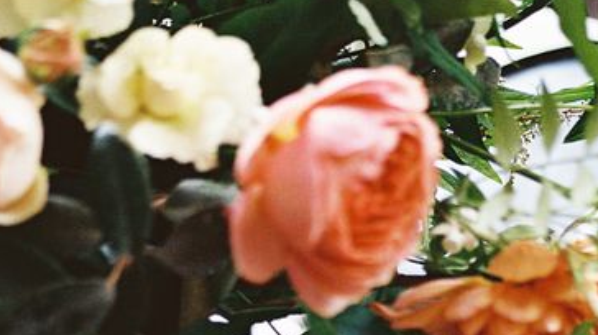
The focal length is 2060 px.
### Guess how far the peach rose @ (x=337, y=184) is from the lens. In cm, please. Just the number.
59.2

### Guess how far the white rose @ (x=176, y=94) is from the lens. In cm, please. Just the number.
62.2

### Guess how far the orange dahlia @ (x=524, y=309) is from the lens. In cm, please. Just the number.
66.7

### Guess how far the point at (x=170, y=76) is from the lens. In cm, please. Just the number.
62.1

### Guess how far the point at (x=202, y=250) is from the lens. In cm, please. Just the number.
65.3

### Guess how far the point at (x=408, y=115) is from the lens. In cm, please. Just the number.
60.4

